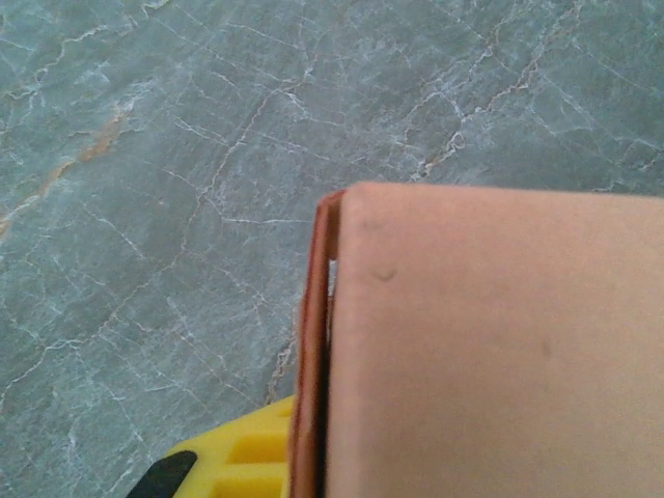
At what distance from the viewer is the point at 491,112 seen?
15.7cm

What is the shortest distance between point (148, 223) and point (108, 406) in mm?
60

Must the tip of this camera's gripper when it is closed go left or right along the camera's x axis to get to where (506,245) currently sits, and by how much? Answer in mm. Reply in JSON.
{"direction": "right", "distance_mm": 19}

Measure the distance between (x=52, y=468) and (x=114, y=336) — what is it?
4.1 cm

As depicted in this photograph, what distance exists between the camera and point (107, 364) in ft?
0.422

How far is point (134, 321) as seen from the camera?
133mm

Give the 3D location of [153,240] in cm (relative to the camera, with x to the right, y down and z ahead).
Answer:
(-6.0, -0.3, 14.0)

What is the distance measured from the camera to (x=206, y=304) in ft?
0.442

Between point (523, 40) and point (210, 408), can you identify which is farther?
point (523, 40)

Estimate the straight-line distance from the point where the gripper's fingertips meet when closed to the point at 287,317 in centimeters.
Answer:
4.5

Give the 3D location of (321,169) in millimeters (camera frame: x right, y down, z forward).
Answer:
(-2, -29, 148)

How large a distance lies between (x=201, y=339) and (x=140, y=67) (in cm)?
10.8

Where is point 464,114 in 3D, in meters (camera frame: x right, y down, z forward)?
(0.053, -0.052, 0.156)

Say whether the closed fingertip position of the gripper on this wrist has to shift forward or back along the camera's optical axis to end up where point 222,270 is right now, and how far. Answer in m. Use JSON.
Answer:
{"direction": "forward", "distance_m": 0.044}

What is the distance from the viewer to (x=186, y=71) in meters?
0.158

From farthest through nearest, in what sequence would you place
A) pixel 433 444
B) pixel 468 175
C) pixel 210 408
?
pixel 468 175, pixel 210 408, pixel 433 444

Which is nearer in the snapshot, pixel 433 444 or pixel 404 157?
pixel 433 444

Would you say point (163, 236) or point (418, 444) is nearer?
point (418, 444)

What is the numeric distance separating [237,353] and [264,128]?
82mm

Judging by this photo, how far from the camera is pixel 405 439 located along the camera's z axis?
0.044 m

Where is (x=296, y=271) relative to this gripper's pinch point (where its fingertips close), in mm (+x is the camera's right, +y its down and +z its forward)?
(-12, -27, 45)

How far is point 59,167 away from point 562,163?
0.607 ft

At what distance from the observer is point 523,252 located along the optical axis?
4.6 centimetres

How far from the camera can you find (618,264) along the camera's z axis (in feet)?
0.146

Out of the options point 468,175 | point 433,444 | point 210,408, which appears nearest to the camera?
point 433,444

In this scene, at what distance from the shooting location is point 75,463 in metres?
0.121

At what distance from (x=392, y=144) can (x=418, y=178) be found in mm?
16
